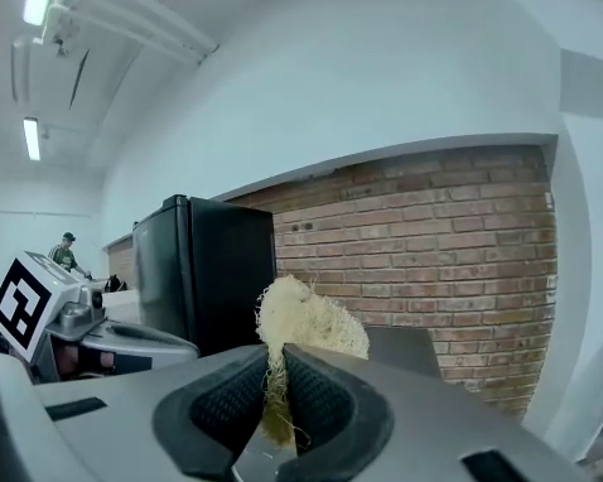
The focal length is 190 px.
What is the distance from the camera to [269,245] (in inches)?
26.70

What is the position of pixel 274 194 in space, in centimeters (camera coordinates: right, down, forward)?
(-13.9, -24.2, 97.2)

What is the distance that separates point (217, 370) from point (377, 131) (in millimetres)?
776

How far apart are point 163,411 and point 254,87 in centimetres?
126.1

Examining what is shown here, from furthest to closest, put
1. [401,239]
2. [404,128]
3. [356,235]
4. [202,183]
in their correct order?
[202,183] > [356,235] > [401,239] > [404,128]

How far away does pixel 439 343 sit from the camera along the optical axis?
61.4 centimetres

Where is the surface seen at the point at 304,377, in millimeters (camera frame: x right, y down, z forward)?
(3, 69, 83)

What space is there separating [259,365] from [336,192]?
0.81 meters

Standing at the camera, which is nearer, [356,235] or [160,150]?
[356,235]

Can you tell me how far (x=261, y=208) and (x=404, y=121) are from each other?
0.76 m

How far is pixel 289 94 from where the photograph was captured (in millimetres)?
781

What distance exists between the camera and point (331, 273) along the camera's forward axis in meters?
0.83

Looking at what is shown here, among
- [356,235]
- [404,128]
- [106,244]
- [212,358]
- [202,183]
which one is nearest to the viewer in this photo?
[212,358]

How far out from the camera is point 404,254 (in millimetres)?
703

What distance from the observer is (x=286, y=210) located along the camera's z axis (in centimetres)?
93.7

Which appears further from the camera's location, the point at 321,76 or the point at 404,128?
the point at 321,76

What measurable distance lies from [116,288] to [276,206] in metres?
2.75

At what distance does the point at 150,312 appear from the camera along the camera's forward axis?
48.0 cm

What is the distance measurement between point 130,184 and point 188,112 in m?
1.32

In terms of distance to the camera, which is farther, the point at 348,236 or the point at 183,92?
the point at 183,92

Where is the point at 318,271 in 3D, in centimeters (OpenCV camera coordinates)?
(7.8, 14.0, 85.6)

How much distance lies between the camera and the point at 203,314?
415 mm

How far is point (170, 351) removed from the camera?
0.13 metres
